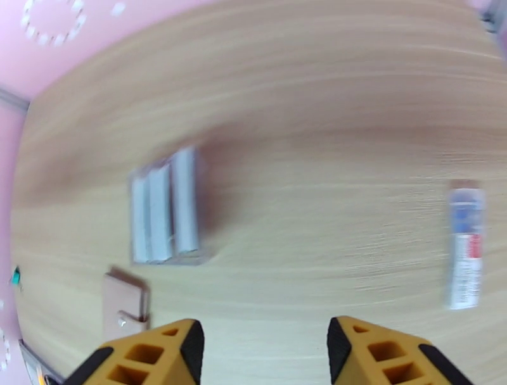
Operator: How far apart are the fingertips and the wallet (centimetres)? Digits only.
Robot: 29.5
